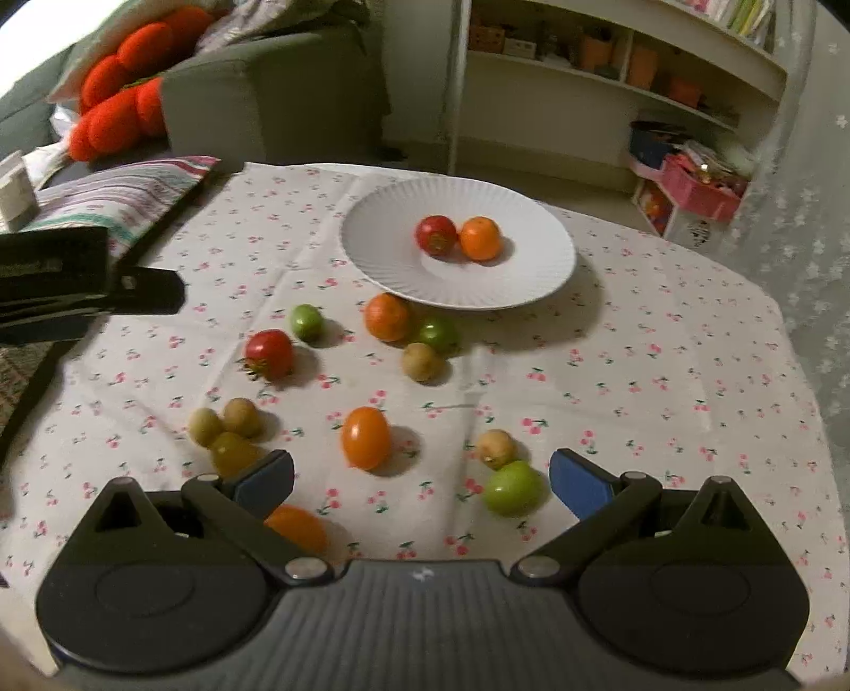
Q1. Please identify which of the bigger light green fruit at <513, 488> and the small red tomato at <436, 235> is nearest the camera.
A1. Going with the bigger light green fruit.

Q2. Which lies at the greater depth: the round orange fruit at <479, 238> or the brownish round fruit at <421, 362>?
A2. The round orange fruit is farther.

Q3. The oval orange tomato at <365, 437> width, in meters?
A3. 0.031 m

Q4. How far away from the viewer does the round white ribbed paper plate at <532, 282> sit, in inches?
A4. The depth is 12.3 in.

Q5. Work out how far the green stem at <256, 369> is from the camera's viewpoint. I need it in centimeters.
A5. 26.1 cm.

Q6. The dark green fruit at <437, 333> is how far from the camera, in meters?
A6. Roughly 0.285 m from the viewpoint.

